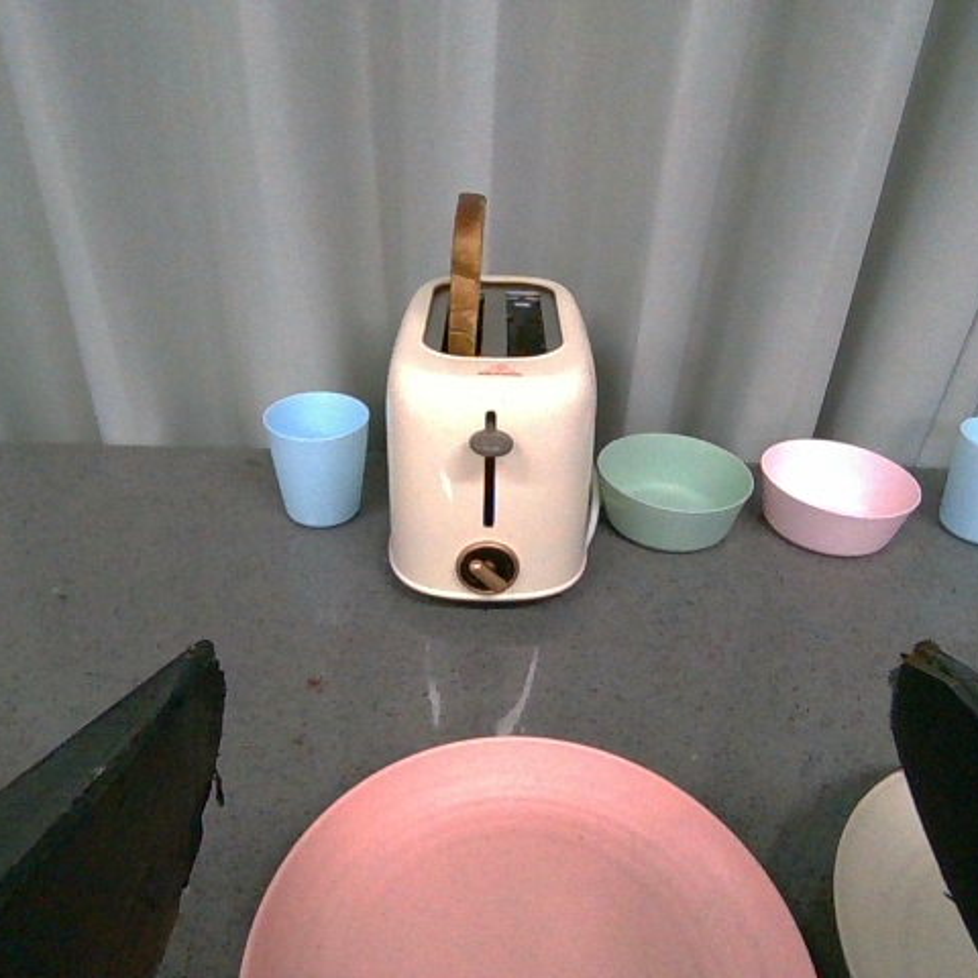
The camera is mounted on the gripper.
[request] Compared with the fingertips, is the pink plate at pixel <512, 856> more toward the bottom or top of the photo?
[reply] bottom
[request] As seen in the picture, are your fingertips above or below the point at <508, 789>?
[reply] above
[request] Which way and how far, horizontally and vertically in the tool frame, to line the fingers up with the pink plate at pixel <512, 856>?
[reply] right by 0.6 cm, down by 27.9 cm
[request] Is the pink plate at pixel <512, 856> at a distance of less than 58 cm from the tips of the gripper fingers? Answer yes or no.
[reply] yes
